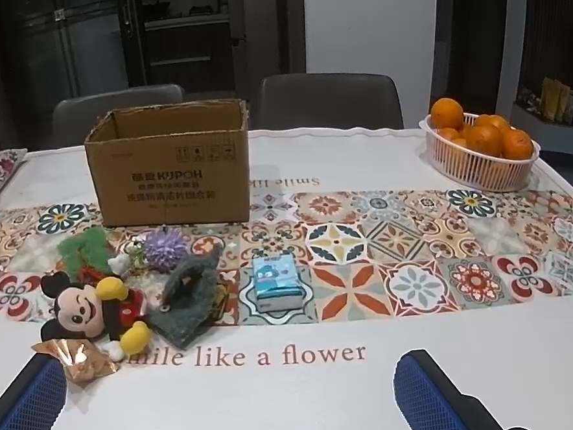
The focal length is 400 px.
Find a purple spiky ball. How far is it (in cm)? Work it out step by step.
Pixel: (164, 250)
Opposite edges: (143, 253), (186, 248)
Size in pixels = √((186 - 143)² + (253 - 248)²) = 43 px
Real size ≈ 5.7 cm
Distance from the camera = focal length × real size / size in pixels = 400 × 5.7 / 43 = 53.0 cm
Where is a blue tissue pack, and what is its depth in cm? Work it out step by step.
Pixel: (275, 289)
Opposite edges: (253, 286), (298, 280)
Size in pixels = √((298 - 253)² + (286 - 280)²) = 45 px
Real size ≈ 5.3 cm
Distance from the camera = focal length × real size / size in pixels = 400 × 5.3 / 45 = 47.1 cm
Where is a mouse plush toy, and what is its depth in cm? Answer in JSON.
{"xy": [93, 305], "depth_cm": 42.6}
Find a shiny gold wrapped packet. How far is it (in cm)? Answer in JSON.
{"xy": [77, 360], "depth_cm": 38.0}
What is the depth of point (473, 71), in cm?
260.9
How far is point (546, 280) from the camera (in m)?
0.44
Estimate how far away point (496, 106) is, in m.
2.51
